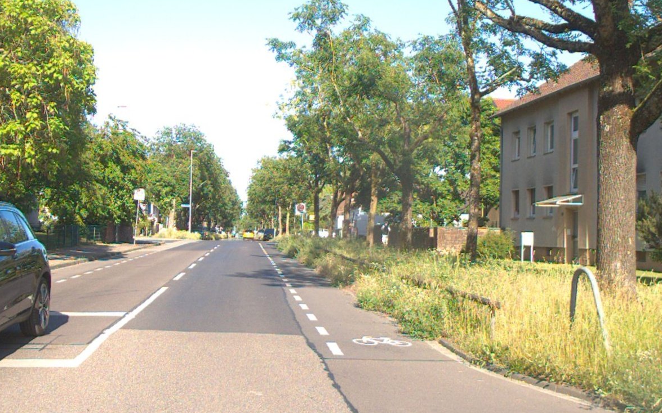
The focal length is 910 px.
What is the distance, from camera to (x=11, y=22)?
25.4 m

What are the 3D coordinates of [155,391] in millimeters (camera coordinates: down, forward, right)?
(1500, 7614, -1487)

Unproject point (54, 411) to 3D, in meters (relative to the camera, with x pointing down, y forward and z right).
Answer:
(1.49, 6.78, -2.10)

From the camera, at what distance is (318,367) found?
9.37 meters

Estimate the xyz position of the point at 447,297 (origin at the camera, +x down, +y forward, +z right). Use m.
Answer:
(1.19, 12.63, 1.58)

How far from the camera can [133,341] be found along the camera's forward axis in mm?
10697

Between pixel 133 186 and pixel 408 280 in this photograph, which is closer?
pixel 408 280

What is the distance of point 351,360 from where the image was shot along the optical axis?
994cm

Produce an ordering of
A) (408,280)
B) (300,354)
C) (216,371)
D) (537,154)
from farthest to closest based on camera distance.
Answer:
(537,154) > (408,280) > (300,354) > (216,371)

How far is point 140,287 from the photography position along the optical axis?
19527 mm

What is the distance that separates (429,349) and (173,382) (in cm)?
401

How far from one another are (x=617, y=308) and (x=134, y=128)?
49.9m

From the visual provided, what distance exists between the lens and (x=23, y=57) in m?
30.6

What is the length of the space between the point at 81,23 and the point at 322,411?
2176cm

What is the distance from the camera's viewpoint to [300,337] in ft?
37.9

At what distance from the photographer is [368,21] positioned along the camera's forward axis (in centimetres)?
3216

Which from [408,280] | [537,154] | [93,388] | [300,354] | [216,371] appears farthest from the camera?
[537,154]

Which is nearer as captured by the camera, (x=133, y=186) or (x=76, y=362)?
(x=76, y=362)

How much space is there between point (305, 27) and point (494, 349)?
899 inches

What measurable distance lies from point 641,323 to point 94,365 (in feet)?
17.8

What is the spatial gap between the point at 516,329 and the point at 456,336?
192 cm

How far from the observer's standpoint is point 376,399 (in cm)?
770

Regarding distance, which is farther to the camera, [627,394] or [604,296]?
[604,296]
